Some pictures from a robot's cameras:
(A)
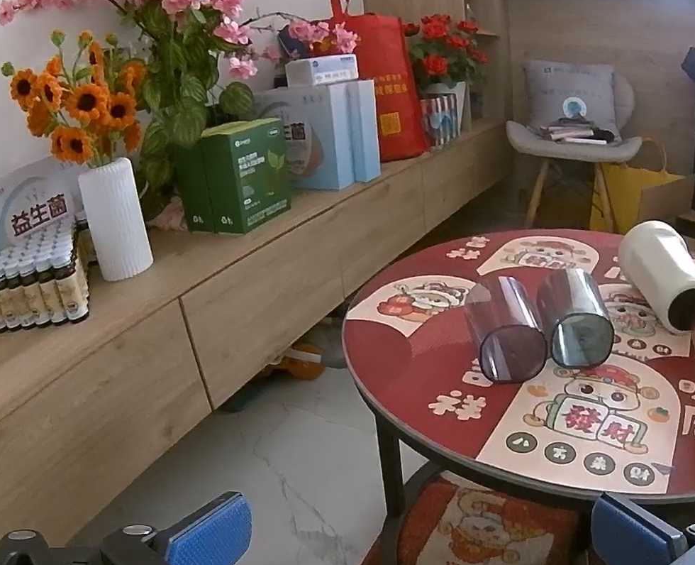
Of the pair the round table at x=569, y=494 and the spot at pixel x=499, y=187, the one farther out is the spot at pixel x=499, y=187.
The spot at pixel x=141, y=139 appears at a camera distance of 1032 mm.
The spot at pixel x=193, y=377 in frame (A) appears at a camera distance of 851 mm.
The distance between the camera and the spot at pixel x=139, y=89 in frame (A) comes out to 936 mm.
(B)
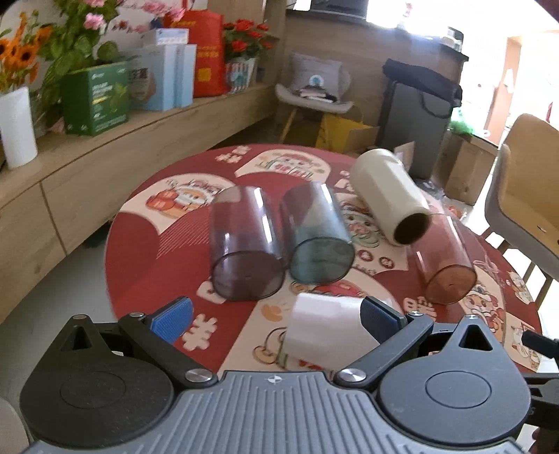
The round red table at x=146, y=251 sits 259 mm from the camera.
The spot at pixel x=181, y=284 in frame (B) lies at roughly 234 mm from the camera.
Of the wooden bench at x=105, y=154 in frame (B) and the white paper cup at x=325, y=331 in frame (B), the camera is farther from the wooden bench.
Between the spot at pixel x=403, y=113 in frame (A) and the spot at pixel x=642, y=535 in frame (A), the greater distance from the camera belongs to the spot at pixel x=403, y=113 in frame (A).
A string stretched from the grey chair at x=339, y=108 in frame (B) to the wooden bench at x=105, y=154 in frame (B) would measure 1221 mm.
